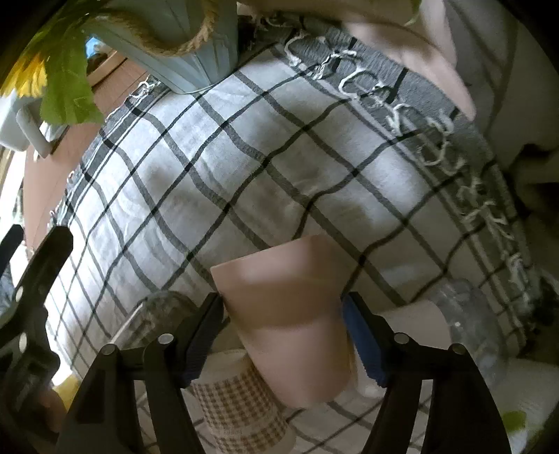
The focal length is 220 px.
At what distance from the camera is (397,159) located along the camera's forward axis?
16.7 centimetres

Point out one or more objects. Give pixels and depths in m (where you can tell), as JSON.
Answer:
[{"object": "checked cloth", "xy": [224, 164], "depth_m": 0.187}, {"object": "clear plastic cup", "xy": [478, 321]}, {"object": "plain tan paper cup", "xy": [286, 321], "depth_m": 0.107}, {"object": "clear glass", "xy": [157, 314]}, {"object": "checked paper cup", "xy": [240, 402]}, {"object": "white cup", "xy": [415, 317]}]

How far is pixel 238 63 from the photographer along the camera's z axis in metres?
0.191

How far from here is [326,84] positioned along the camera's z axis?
170 mm

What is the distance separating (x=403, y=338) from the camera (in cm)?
7.1

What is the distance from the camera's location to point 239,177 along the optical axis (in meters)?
0.184

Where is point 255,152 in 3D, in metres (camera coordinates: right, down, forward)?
(-0.023, -0.079, 0.184)

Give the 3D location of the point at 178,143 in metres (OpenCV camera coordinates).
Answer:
(-0.111, -0.103, 0.195)

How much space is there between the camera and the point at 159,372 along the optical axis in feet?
0.178

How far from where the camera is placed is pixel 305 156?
0.588 feet

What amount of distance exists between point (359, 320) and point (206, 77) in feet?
0.825

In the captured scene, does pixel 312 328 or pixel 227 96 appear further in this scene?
pixel 227 96

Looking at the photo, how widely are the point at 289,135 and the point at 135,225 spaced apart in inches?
7.24

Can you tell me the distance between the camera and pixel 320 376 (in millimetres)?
113

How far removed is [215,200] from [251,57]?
0.189 m

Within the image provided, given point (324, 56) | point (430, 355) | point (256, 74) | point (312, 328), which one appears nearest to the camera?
point (430, 355)

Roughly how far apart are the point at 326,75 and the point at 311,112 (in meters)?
0.047

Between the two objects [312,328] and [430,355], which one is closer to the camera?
[430,355]
